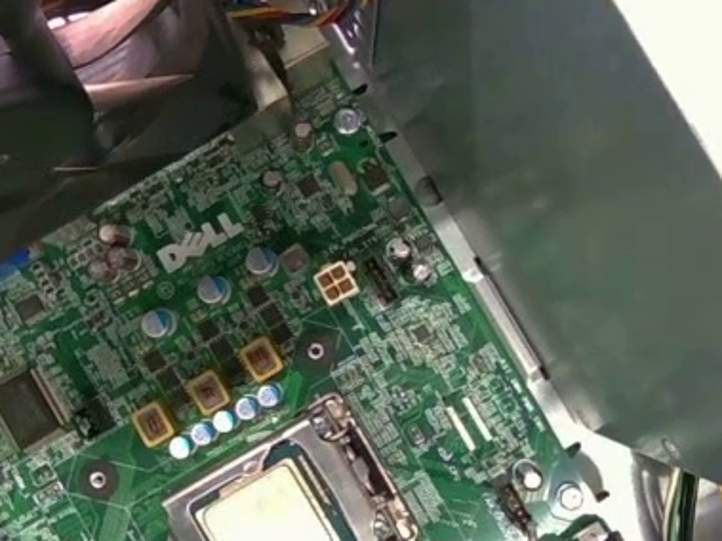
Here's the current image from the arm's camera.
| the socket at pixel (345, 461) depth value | 220 mm |
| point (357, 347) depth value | 229 mm |
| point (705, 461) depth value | 148 mm |
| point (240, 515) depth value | 219 mm |
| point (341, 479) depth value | 220 mm |
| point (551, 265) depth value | 174 mm |
